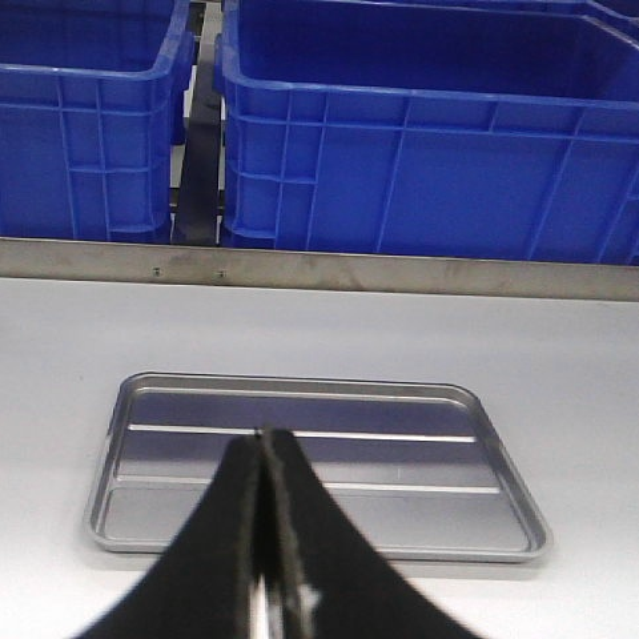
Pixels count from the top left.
Euclidean distance to the grey metal tray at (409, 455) from fingertips - 30.1 cm.
